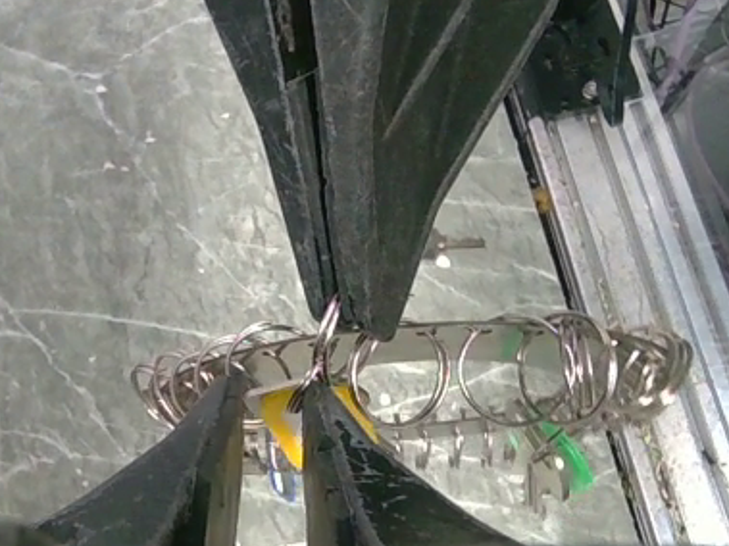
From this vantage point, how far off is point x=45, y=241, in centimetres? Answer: 59.8 centimetres.
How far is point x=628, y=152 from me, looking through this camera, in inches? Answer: 22.0 inches.
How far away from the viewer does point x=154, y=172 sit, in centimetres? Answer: 60.6 centimetres.
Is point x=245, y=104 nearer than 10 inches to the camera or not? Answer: No.
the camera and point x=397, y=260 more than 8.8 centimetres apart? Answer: Yes.
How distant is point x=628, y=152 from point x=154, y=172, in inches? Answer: 14.2 inches.
